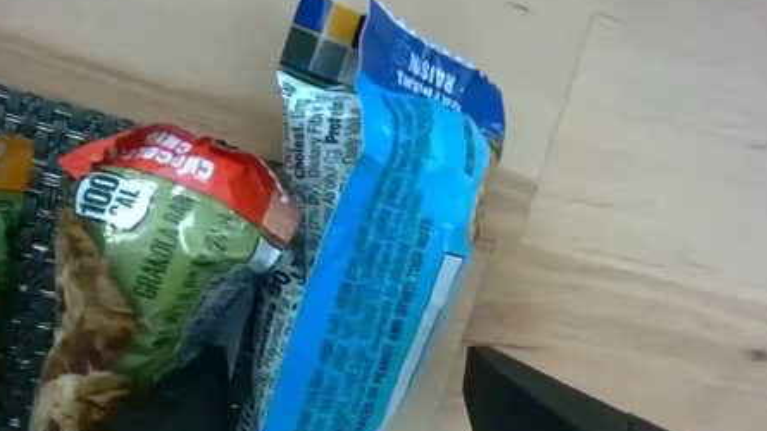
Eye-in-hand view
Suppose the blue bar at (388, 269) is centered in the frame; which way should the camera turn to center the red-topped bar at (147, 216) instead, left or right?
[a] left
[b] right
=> a
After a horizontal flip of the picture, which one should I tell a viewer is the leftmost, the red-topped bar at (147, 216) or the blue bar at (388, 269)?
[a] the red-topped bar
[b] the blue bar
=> b
